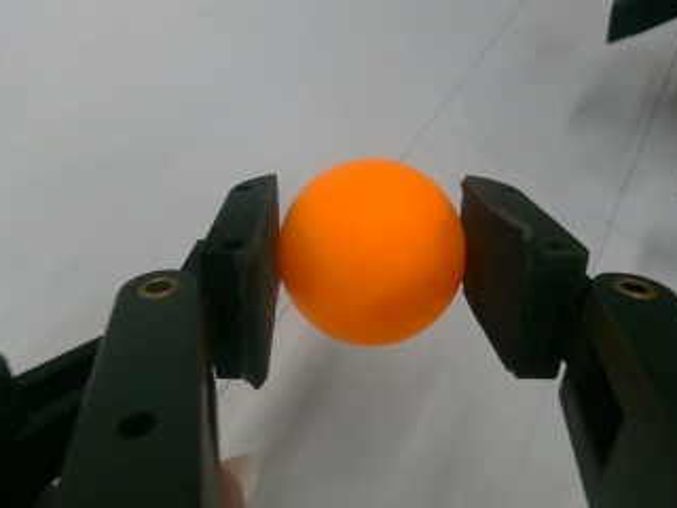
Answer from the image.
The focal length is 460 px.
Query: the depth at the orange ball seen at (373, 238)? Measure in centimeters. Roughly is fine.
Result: 9 centimeters
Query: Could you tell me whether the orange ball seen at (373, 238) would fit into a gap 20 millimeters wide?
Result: no
